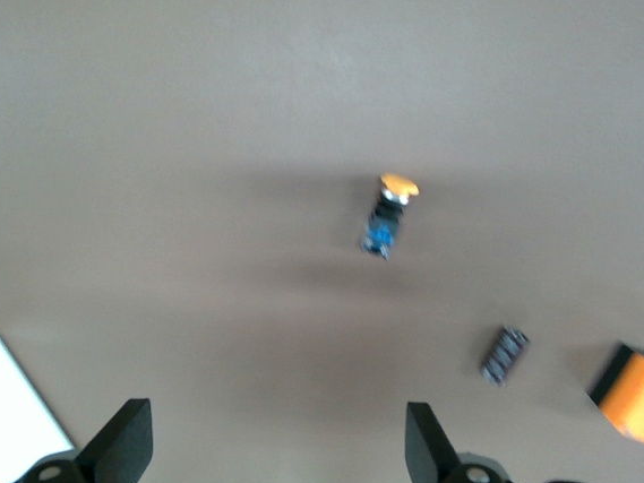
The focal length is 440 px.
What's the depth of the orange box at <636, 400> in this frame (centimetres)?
44.9 centimetres
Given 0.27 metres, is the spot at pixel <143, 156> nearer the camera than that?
nope
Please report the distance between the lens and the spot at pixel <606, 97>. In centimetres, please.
43.1 centimetres
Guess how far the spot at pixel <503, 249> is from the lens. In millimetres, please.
478 millimetres
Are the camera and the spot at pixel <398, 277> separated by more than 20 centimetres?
yep
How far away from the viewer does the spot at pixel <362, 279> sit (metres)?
0.499 metres
